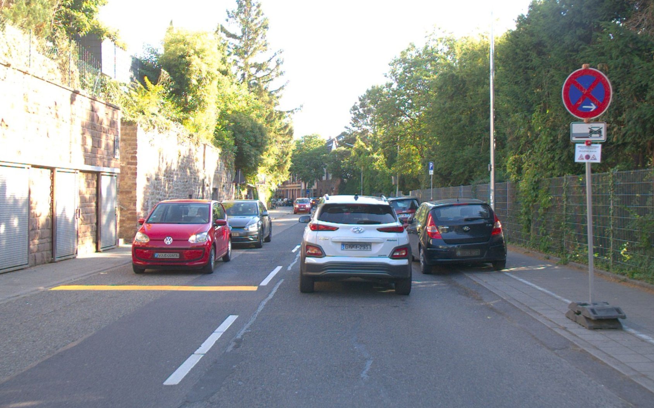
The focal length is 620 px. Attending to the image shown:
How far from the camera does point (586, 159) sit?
13260 mm

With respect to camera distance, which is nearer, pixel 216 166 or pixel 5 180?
pixel 5 180

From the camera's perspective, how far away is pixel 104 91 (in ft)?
66.9

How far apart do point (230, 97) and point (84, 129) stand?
82.9 ft

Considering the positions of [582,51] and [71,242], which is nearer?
[582,51]

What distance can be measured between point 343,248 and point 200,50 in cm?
1732

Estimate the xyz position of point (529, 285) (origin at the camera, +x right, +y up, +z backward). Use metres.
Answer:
(3.39, -1.31, -10.51)

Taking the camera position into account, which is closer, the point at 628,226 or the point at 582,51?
the point at 628,226

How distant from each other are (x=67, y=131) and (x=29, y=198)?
102 inches

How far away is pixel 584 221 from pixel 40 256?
41.2 feet

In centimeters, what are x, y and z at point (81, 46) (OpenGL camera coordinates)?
(-797, 487, -2014)

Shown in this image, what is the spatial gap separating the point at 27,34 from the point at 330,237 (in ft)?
33.8

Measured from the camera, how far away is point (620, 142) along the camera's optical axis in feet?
42.6

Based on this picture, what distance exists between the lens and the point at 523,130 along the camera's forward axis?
52.8 ft

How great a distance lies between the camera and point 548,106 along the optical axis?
15161 millimetres

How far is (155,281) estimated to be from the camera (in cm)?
1127

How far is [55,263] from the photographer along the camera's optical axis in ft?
45.5

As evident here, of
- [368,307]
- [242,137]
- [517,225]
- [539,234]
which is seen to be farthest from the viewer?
[242,137]

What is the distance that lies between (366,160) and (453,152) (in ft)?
154

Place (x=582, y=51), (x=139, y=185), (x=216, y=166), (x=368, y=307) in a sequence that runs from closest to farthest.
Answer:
(x=368, y=307) → (x=582, y=51) → (x=139, y=185) → (x=216, y=166)

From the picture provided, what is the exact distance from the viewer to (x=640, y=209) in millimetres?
11165

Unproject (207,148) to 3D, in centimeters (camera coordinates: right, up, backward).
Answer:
(-556, 245, -2891)

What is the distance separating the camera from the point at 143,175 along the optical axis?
20.3 meters
